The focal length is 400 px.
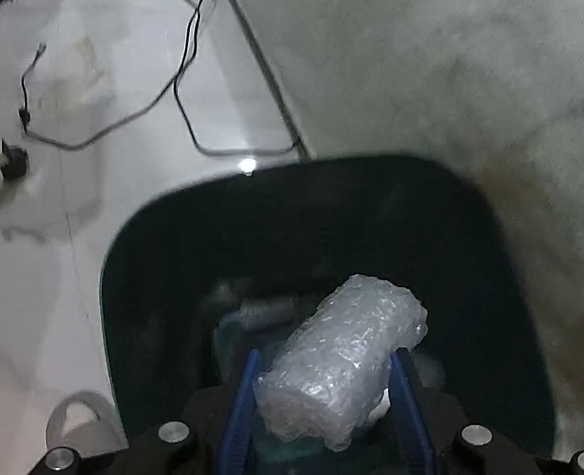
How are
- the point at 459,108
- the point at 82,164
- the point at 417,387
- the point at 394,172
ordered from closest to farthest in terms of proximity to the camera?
the point at 417,387, the point at 459,108, the point at 394,172, the point at 82,164

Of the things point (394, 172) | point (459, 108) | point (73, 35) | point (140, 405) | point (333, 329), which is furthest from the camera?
point (73, 35)

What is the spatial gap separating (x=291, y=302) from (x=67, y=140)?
408 millimetres

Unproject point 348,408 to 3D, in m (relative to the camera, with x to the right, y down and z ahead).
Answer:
(0.014, 0.045, 0.097)

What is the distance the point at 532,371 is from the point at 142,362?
0.717ft

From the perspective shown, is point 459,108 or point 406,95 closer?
point 459,108

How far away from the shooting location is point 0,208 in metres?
0.472

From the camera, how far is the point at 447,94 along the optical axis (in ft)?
0.657

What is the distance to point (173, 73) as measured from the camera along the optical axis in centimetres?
57.7

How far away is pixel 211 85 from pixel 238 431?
0.572 meters

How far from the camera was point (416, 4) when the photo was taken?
201 mm

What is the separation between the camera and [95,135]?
526 millimetres

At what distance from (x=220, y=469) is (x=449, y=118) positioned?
204mm

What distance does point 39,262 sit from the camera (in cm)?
45.4

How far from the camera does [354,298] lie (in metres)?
0.129

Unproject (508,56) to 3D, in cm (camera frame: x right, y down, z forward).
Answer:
(10.3, -8.9, 15.9)

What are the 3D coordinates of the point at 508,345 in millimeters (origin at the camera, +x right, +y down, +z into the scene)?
(132, 65, 213)

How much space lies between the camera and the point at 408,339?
0.127 metres

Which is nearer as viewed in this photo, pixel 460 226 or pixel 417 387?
pixel 417 387

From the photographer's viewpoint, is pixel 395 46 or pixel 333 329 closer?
pixel 333 329

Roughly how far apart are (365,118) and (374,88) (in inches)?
1.14

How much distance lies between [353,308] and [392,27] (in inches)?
7.59

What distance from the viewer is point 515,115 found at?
165 mm
